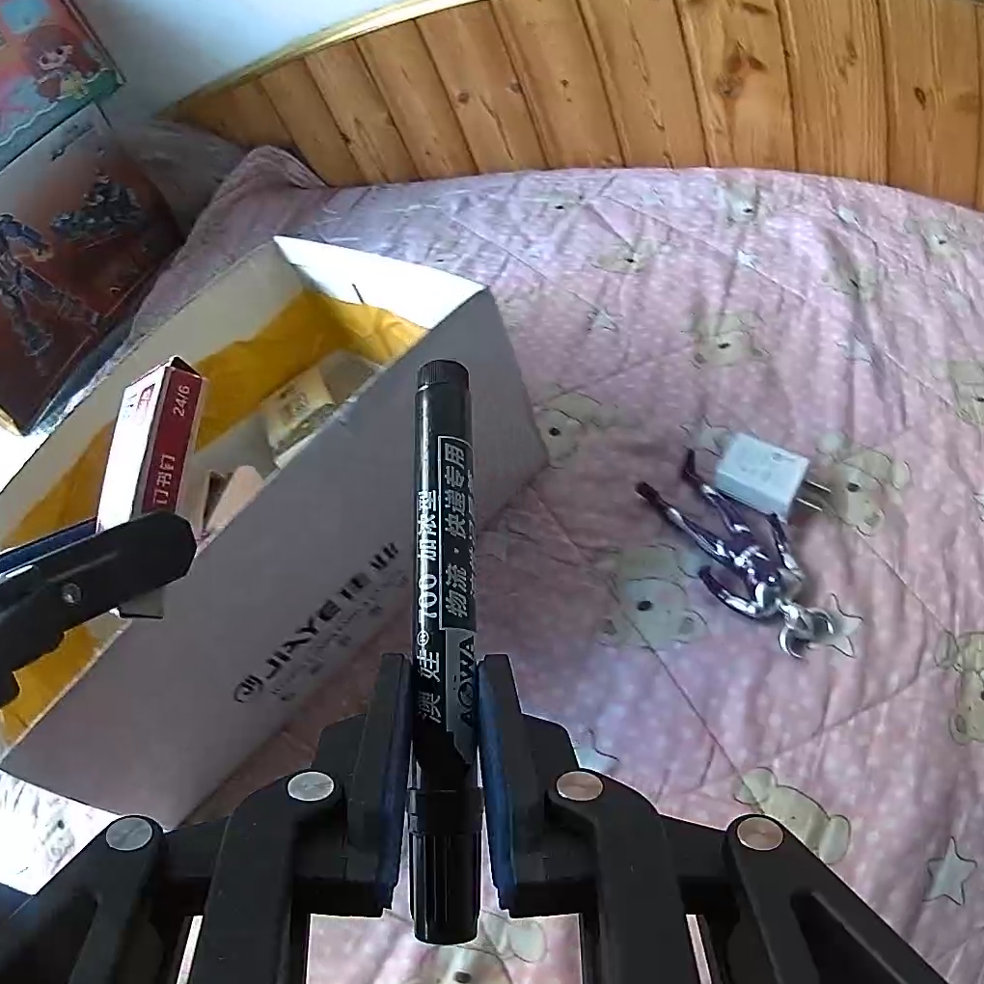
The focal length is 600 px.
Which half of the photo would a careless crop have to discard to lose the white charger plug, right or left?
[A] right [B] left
[A]

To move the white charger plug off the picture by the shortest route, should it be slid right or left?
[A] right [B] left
[A]

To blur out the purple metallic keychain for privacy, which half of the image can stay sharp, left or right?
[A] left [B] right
[A]

